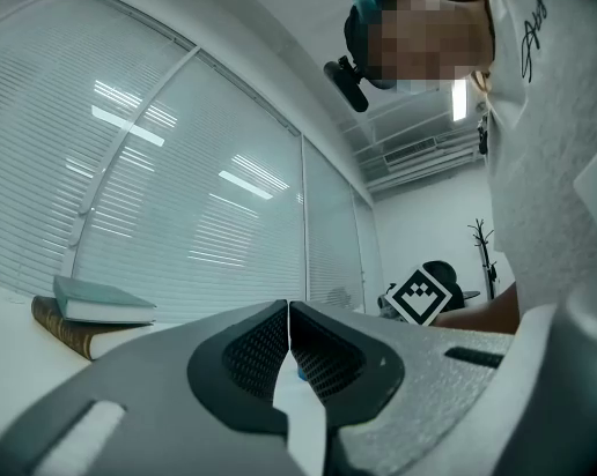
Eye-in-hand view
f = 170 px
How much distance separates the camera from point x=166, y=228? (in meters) 0.520 m
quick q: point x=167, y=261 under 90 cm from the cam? yes
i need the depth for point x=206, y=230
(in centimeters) 64.9 cm
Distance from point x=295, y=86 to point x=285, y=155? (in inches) 47.6 in
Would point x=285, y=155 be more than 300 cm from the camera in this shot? no
